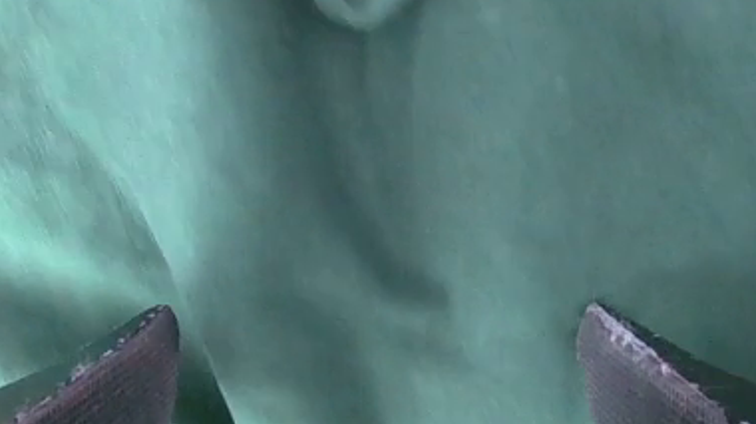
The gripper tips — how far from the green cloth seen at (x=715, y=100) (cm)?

Around 7.3 cm, I'd say.

